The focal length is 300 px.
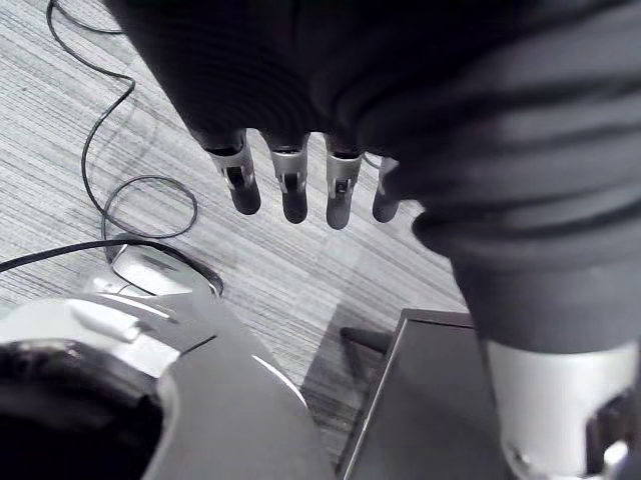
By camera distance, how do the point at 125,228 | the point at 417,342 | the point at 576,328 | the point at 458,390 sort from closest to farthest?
the point at 576,328
the point at 458,390
the point at 417,342
the point at 125,228

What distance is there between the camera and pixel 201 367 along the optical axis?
13.6cm

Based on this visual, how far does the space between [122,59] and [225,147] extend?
1.998ft

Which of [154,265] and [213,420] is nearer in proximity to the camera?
[213,420]

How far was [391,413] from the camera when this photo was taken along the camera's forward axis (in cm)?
38.5

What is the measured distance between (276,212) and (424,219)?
1.831 feet

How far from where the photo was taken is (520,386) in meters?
0.07

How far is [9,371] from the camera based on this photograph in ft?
0.44

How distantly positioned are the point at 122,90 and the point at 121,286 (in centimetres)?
34.2

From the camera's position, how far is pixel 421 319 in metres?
0.42

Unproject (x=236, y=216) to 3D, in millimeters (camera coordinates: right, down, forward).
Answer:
(-177, -69, 581)

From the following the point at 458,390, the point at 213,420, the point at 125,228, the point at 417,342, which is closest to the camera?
the point at 213,420

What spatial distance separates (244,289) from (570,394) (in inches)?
21.96

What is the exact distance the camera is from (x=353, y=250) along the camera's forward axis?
0.67 metres

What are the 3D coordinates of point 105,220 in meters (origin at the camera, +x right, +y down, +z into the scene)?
(-0.376, -0.054, 0.511)

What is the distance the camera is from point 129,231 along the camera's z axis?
0.52 m

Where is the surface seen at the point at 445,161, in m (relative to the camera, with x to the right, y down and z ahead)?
(0.021, -0.016, 0.055)

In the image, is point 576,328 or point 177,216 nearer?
point 576,328

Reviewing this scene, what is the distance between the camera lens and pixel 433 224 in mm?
68

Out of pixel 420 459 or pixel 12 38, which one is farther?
pixel 12 38

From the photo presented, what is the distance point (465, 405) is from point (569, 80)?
0.33 m

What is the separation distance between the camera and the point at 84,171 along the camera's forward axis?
50.3 centimetres

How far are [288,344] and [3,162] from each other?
1.832ft
